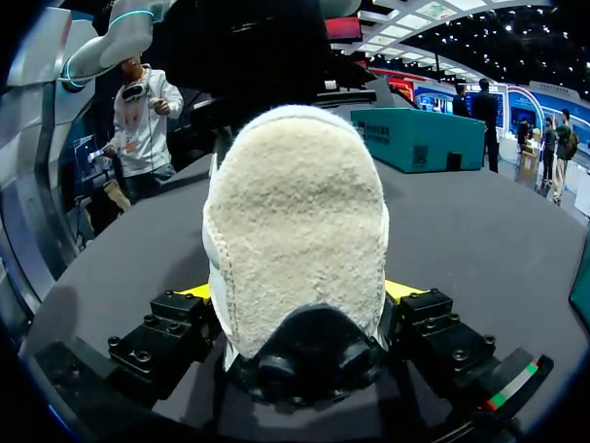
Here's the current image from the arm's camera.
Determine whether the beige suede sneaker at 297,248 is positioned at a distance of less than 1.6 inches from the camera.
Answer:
Nope.
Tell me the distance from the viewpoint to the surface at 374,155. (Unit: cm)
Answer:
About 52.1 centimeters.
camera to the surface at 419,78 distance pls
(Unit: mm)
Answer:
About 3709 millimeters.
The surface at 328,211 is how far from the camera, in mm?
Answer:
About 60 millimeters.
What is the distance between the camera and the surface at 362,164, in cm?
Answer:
About 5.9 centimeters.
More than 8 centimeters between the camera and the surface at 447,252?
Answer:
Yep.
